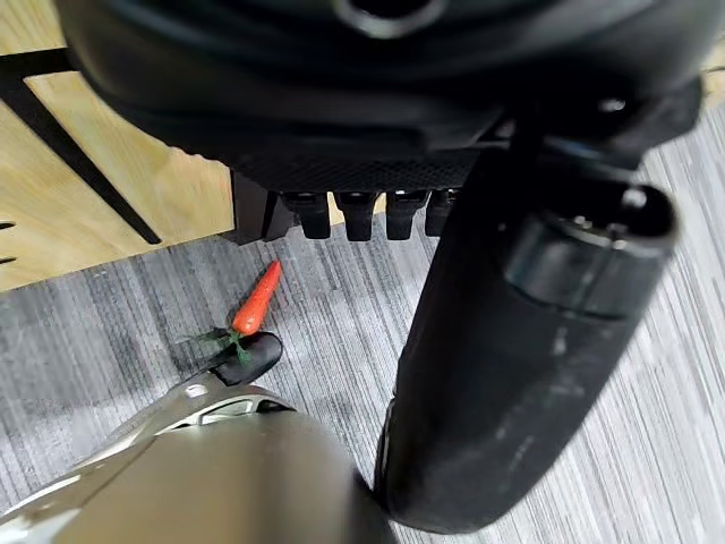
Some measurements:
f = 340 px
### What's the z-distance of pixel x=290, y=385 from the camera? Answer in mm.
I'd say 624 mm.

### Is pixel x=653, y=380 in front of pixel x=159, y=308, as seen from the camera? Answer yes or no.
no

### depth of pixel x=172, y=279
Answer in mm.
Pixel x=172, y=279 sits about 593 mm away.

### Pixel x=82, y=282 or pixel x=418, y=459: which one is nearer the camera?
Pixel x=418, y=459 is closer.

